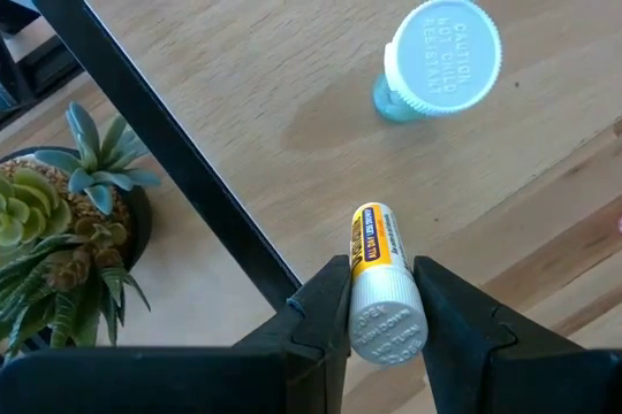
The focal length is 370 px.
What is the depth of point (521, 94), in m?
0.15
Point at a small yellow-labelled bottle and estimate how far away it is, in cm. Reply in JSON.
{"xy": [374, 248], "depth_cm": 10.6}
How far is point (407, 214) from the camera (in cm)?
15.4
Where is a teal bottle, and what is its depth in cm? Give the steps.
Position in the image: (445, 58)
Edge pixels: (384, 61), (501, 61)
Span in the image = 501 - 384 = 117 px
Physical span ~ 2.8 cm
Depth = focal length * physical span / span in the image = 370 * 2.8 / 117 = 8.9 cm
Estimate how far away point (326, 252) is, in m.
0.16
